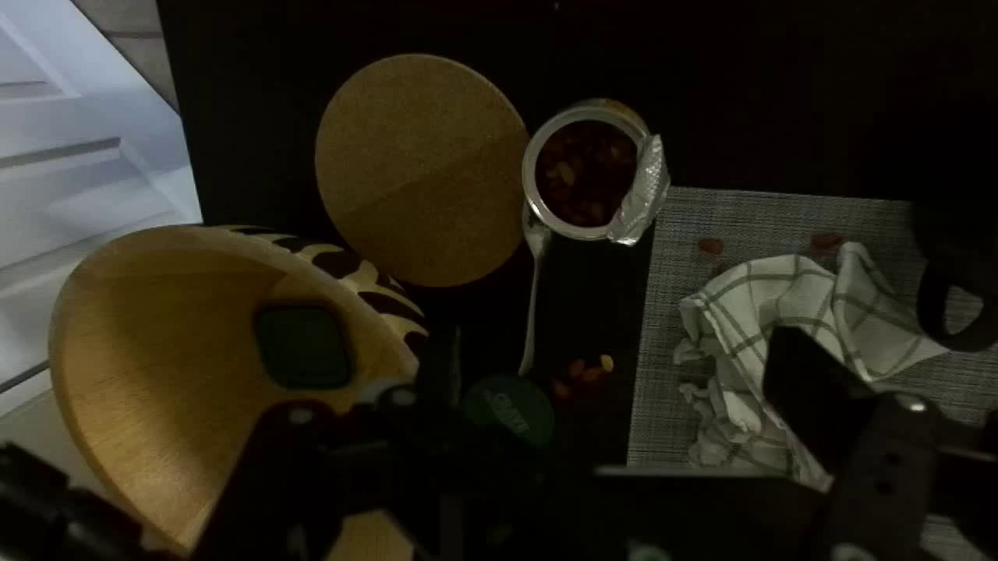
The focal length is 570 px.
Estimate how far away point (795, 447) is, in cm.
38.3
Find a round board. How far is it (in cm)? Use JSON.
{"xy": [420, 168], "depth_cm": 44.3}
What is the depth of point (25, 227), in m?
0.897
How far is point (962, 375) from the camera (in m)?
0.421
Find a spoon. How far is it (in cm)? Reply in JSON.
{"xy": [532, 305], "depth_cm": 46.8}
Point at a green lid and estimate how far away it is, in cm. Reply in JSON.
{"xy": [510, 408], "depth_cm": 51.8}
